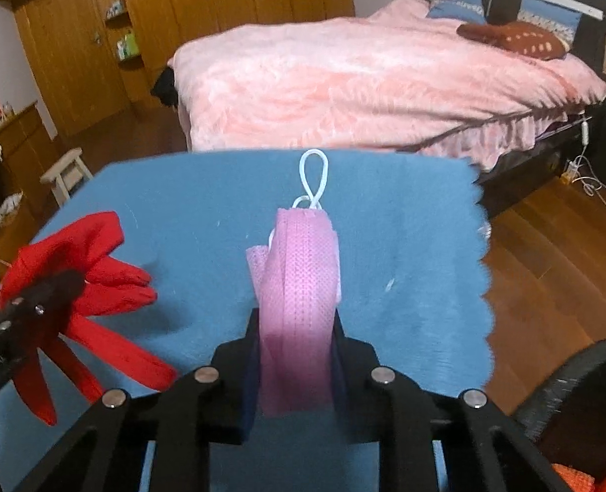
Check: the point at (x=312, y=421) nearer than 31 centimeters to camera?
Yes.
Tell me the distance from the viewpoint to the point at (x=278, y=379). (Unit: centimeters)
10.4 centimeters.
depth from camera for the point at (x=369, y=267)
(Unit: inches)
9.3 inches.
